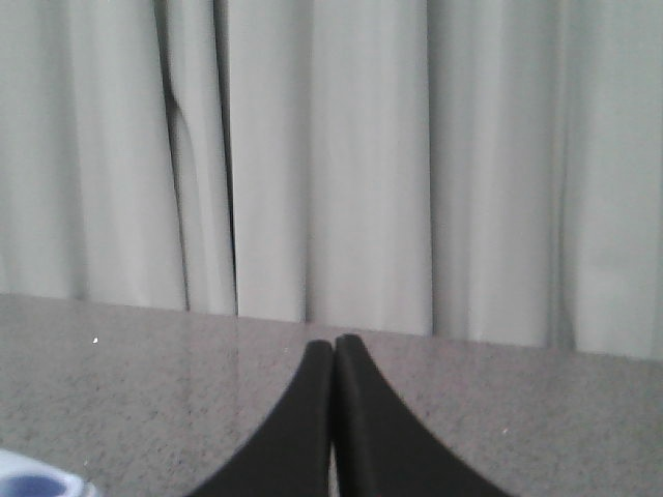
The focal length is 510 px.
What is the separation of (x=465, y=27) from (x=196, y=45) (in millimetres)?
327

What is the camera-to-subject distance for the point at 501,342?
2.055ft

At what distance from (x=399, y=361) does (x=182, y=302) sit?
333 millimetres

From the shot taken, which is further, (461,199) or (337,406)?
(461,199)

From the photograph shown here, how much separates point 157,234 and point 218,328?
6.37 inches

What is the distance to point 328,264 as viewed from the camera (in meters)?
0.69

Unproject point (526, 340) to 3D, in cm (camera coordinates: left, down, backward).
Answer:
(-23.3, 12.5, -62.1)

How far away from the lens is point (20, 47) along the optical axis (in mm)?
689

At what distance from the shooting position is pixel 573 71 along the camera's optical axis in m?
0.58

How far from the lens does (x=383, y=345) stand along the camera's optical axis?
2.011ft

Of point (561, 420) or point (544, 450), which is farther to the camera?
point (561, 420)

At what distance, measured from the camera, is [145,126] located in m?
0.68

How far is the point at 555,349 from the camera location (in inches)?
24.21

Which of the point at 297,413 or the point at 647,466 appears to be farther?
the point at 647,466

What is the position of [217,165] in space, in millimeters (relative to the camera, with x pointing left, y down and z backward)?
(155, -95, -664)

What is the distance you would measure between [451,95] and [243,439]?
0.44 m

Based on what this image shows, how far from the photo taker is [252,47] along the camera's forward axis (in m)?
0.62

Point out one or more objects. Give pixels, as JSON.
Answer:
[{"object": "slipper", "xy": [36, 485]}]
